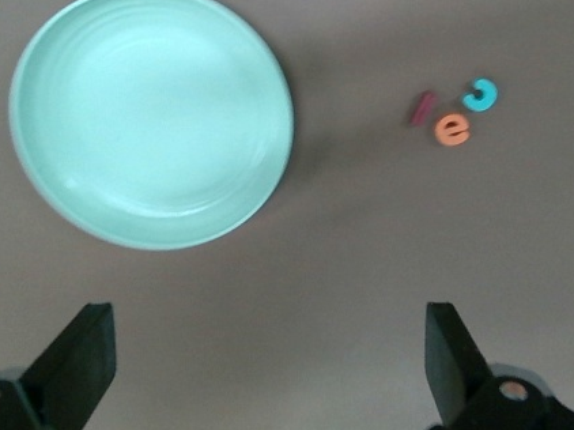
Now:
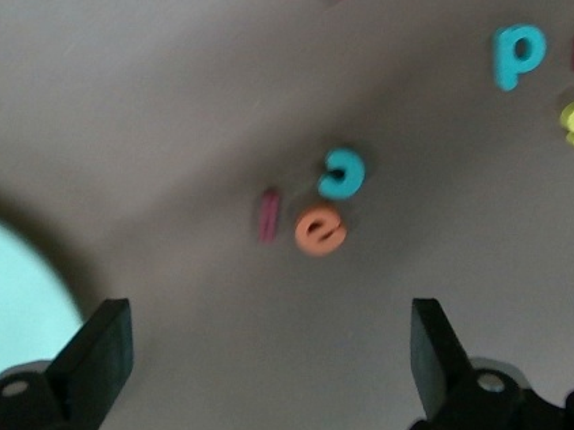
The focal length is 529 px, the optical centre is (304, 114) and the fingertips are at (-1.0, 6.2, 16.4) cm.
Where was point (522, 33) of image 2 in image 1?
out of view
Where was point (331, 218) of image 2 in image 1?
[463, 123]
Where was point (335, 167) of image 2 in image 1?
[479, 89]
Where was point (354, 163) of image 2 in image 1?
[491, 91]
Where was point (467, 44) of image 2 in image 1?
out of view
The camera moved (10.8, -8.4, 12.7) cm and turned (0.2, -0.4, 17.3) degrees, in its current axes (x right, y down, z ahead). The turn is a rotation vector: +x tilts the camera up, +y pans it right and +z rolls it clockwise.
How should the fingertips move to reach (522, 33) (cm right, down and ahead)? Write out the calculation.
Same point in image 1: out of view, so can't triangulate
Estimated depth ≈ 26.3 cm
Right of the camera = (x − centre x) × depth ÷ focal length = (522 − 304) × 26.3 ÷ 529 = 10.8 cm
Down from the camera = (y − centre y) × depth ÷ focal length = (33 − 114) × 26.3 ÷ 529 = -4.0 cm
From the fingertips = (right, down, depth) − fingertips = (10.8, -4.0, 26.3) − (-1.0, 6.2, 16.4) = (11.8, -10.2, 9.9) cm
Between the fingers? no
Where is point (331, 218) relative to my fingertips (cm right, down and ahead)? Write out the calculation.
Same point in image 1: (463, 123)
Lens distortion: small
Corrected for the turn = (463, 123) rotated by (-0.2, 0.4, -17.3) degrees = (463, 76)
Shift in y = 76 − 218 = -142 px
Pixels from centre = 76 − 114 = -38 px
Depth = (focal length × move down − pixels from centre × move ahead) ÷ shift = (529 × (-8.4) − (-38) × 12.7) ÷ (-142) = (-4443.6 − (-482.6)) ÷ (-142) = -3961 ÷ (-142) = 27.9 cm
Right of the camera = (x − centre x) × depth ÷ focal length = (331 − 304) × 27.9 ÷ 529 = 1.4 cm
Down from the camera = (y − centre y) × depth ÷ focal length = (218 − 114) × 27.9 ÷ 529 = 5.5 cm
From the fingertips = (right, down, depth) − fingertips = (1.4, 5.5, 27.9) − (-1.0, 6.2, 16.4) = (2.4, -0.7, 11.5) cm
Between the fingers? no
